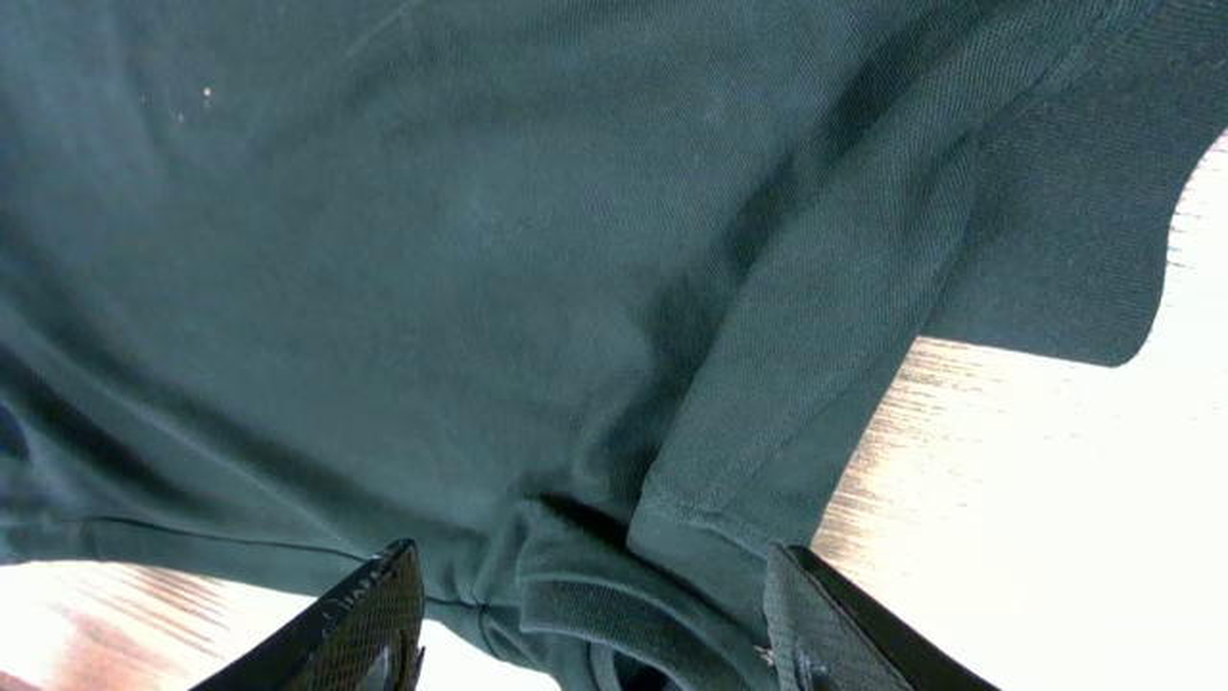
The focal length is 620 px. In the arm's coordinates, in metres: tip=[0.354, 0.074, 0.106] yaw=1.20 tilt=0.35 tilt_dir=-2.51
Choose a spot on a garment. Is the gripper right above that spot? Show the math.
Garment: at (484, 271)
Going straight down, the gripper lands at: (708, 384)
Offset right in the picture ≈ -0.084 m
Offset up in the picture ≈ 0.028 m
Picture right, in the arm's axes = (cos(yaw), sin(yaw)) = (cos(1.20), sin(1.20)) = (0.362, 0.932)
Picture up, in the arm's axes = (-sin(yaw), cos(yaw)) = (-0.932, 0.362)
Move = offset right × picture right + offset up × picture up = -0.084 × (0.362, 0.932) + 0.028 × (-0.932, 0.362) = (-0.057, -0.068) m
New position = tip + move = (0.354, 0.074) + (-0.057, -0.068) = (0.297, 0.006) m
Distance to move = √((-0.057)² + (-0.068)²) = 0.089 m
Lined up (within 0.02 m)? 0.089 ≥ 0.02, so no
